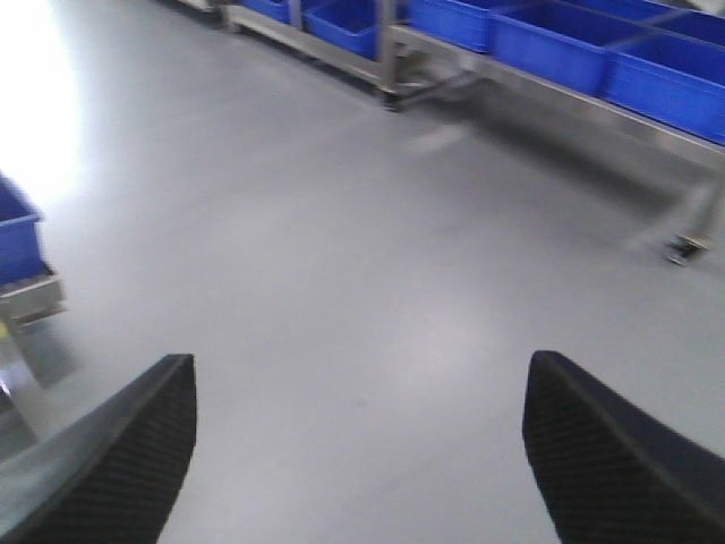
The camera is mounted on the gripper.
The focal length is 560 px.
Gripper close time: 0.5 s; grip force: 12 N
**Question:** What's the range from the camera to the grey floor at (341, 227), in inches?
**Answer:** 67.7 in

**Question:** Guess how far point (676, 452) is from the lens. In inches, please.
**Answer:** 3.6 in

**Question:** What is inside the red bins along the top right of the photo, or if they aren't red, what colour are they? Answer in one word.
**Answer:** Blue

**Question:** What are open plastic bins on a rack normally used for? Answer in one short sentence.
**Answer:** They are used for storing and sorting items.

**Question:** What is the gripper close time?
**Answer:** 0.5 seconds

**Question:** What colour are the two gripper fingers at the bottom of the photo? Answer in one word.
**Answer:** Black

**Question:** Point (676, 452) to the grey floor at (341, 227), how far, in inches?
**Answer:** 64.4 in

